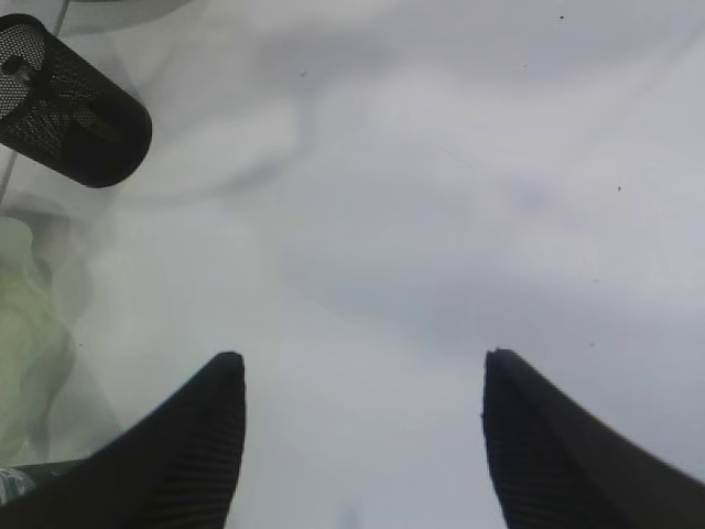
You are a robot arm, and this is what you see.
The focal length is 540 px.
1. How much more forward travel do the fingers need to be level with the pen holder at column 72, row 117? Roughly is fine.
0.28 m
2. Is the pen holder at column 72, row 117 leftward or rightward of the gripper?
Left
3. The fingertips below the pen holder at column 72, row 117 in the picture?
Yes
